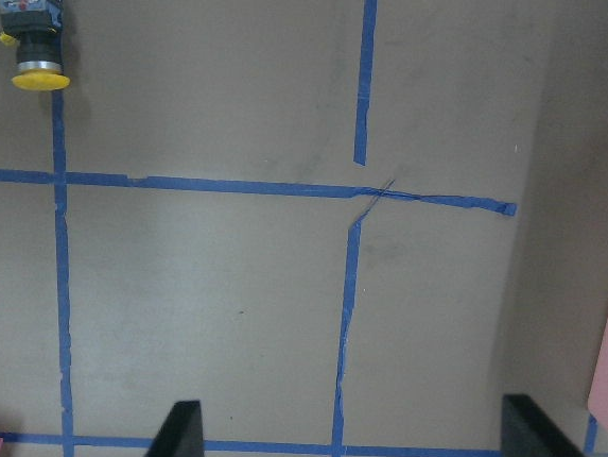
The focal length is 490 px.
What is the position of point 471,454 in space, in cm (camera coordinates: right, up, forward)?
(15.5, -20.8, 45.1)

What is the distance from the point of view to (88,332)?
42.5cm

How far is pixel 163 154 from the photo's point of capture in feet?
1.31

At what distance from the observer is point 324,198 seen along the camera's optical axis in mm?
408

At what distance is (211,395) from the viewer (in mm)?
437

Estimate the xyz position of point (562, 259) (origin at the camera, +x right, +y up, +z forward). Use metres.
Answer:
(0.223, -0.027, 0.420)

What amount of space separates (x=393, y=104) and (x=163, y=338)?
0.28 metres

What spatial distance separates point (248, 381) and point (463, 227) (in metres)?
0.23

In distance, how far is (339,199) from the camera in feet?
1.34

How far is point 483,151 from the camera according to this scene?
403mm

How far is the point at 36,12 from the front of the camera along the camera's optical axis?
353mm

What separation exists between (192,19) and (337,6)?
0.370ft

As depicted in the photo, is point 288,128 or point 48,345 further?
point 48,345

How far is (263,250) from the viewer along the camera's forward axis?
0.41 metres

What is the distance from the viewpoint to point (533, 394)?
44.1 cm

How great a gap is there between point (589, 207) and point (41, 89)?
0.45m

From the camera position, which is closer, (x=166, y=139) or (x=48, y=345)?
(x=166, y=139)

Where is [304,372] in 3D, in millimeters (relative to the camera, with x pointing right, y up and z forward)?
(0, -127, 435)

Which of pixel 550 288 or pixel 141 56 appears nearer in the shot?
pixel 141 56

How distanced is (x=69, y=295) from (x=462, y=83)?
14.55 inches

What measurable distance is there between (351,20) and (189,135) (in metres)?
0.16
